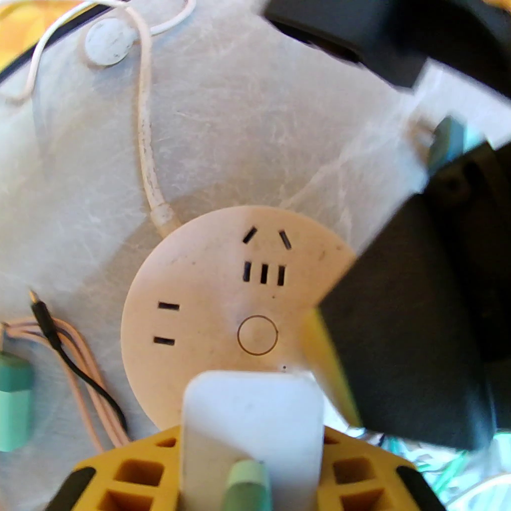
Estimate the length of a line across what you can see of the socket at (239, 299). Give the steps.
Physical span ≈ 9.7 cm
Opposite edges: (121, 348), (353, 252)
Span in the image = sqrt((353 - 121)^2 + (348 - 252)^2) = 251 px
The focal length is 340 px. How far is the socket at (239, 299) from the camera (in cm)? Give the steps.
Distance from the camera = focal length * physical span / span in the image = 340 * 9.7 / 251 = 13.1 cm
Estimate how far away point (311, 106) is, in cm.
18.2
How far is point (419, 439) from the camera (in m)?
0.061
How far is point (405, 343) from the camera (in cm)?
6.2
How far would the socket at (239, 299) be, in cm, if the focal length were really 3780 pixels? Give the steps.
Distance from the camera = focal length * physical span / span in the image = 3780 * 9.7 / 251 = 146.1 cm
